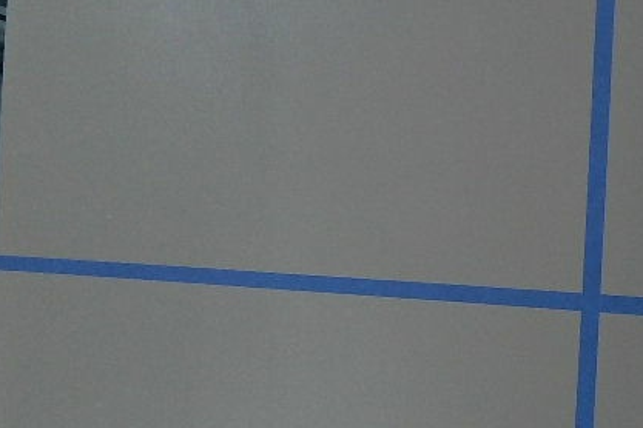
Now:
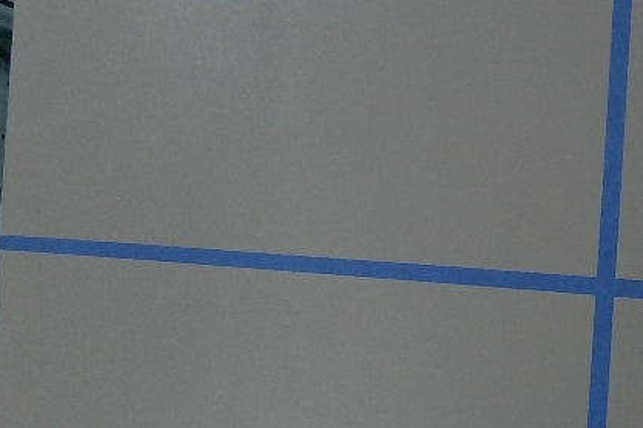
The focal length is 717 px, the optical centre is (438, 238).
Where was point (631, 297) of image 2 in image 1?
[616, 313]
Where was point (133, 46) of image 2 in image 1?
[123, 67]
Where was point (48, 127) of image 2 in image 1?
[40, 147]
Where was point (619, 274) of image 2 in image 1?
[604, 290]
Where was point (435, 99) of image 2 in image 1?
[421, 117]
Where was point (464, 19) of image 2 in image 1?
[449, 38]
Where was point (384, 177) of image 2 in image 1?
[372, 195]
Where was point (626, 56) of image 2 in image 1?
[609, 73]
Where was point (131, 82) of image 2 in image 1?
[122, 102]
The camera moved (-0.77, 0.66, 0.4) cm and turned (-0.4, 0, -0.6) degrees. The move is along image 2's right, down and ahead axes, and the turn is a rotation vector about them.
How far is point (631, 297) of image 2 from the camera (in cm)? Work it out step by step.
In image 1: (616, 313)
Lens distortion: small
With the camera's turn undone = (616, 313) rotated by (0.4, 0, 0.6) degrees = (615, 310)
Parallax in x = 615 − 631 = -16 px
Pixels from centre = 615 − 438 = 177 px
Depth = (focal length × move right − pixels from centre × move ahead) / parallax = (717 × (-0.77) − 177 × 0.4) / (-16) = (-552.09 − 70.8) / (-16) = -622.89 / (-16) = 38.9 cm
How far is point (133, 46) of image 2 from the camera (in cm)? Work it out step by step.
In image 1: (123, 67)
Lens distortion: small
With the camera's turn undone = (123, 67) rotated by (0.4, 0, 0.6) degrees = (124, 58)
Parallax in y = 58 − 46 = 12 px
Pixels from centre = 58 − 238 = -180 px
Depth = (focal length × move down − pixels from centre × move ahead) / parallax = (717 × 0.66 − (-180) × 0.4) / 12 = (473.22 − (-72)) / 12 = 545.22 / 12 = 45.4 cm
